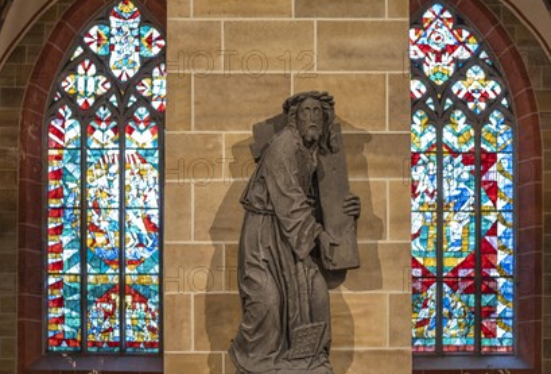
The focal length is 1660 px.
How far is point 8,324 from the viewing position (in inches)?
735

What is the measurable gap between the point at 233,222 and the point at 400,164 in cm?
103

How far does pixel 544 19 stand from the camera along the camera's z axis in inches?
738

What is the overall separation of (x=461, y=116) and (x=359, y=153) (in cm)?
991

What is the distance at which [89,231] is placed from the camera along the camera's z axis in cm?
1926

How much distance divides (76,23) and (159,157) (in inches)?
72.4

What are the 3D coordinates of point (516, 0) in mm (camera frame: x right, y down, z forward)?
(2752, -2122, 18975)

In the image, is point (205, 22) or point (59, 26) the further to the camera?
point (59, 26)

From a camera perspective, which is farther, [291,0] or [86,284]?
[86,284]

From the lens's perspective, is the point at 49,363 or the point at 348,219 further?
the point at 49,363

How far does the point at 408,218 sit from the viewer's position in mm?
9644

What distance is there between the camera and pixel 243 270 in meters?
8.93

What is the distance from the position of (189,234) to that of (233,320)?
56 cm

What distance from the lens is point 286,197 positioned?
350 inches

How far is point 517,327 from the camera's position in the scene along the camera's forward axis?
743 inches

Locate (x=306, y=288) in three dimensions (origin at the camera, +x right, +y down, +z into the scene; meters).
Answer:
(0.17, 0.54, 8.89)

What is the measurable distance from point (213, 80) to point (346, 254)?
1.39m

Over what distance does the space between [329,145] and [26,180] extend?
10222 mm

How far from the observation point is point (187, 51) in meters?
9.83

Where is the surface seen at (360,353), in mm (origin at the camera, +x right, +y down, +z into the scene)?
(490, 957, 9560)

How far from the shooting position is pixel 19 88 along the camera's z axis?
752 inches
